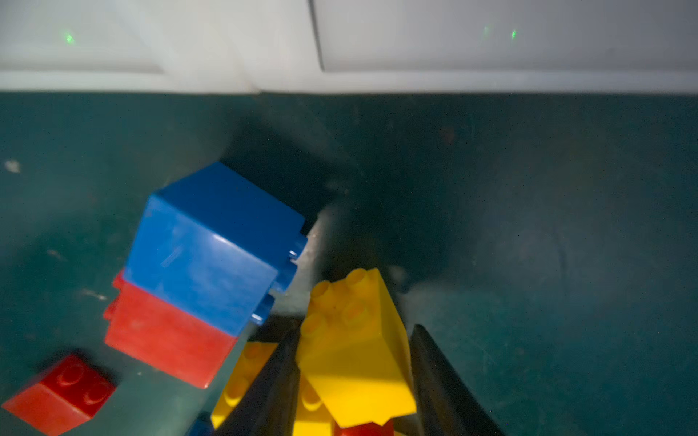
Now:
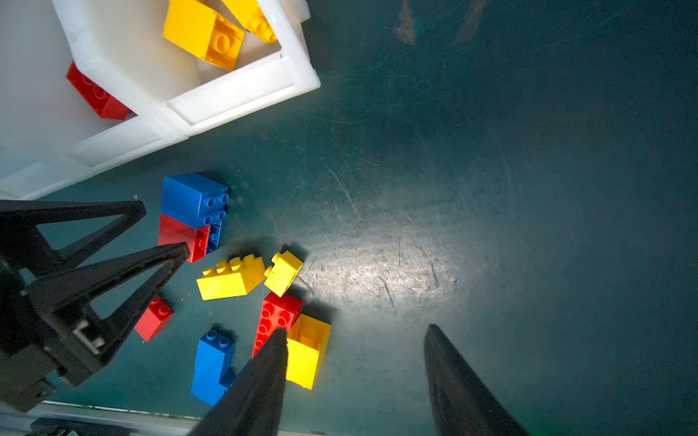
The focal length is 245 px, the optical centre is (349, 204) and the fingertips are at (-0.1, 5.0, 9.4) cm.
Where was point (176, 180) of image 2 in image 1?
[191, 213]
